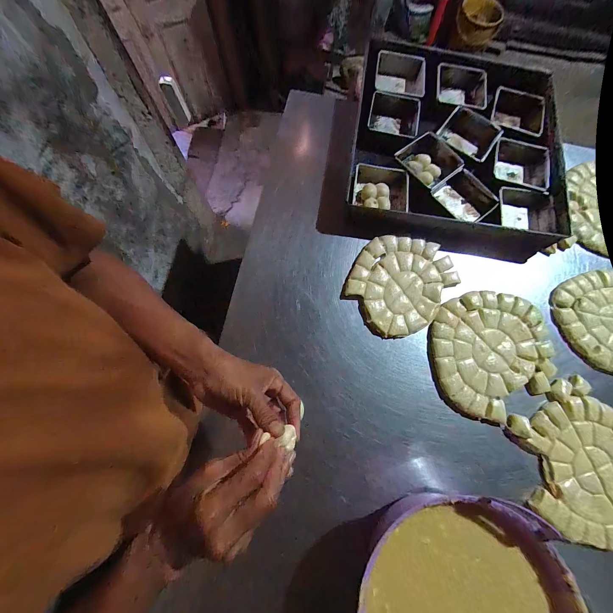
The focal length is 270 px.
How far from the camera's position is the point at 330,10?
128.3 centimetres

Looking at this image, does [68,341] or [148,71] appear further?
[148,71]

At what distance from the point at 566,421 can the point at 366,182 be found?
1.968 feet

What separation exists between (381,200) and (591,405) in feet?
1.817

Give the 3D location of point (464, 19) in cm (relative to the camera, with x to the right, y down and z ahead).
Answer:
(104.3, -189.2, 175.5)

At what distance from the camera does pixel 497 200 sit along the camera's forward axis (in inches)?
22.14

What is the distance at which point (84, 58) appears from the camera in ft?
1.973

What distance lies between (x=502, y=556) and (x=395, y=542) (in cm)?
15.2

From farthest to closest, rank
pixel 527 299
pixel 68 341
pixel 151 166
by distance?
pixel 151 166 → pixel 527 299 → pixel 68 341

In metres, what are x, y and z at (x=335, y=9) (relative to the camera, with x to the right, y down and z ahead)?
(0.139, -1.443, 1.297)

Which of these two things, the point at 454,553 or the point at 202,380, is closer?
the point at 202,380

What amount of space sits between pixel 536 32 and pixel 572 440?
255.3cm

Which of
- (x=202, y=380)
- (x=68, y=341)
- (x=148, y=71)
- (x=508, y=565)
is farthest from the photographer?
(x=148, y=71)

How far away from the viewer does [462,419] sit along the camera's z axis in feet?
1.625

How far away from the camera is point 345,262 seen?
0.551m

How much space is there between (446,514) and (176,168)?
1.248m

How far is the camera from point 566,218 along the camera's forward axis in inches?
21.71

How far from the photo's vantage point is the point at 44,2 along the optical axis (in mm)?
502

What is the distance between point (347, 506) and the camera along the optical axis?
458 mm

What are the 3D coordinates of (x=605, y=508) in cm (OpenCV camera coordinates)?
(50.6, 34.1, 45.1)

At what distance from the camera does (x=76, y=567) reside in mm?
224

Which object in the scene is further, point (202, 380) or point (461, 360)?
point (461, 360)

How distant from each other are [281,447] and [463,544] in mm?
324
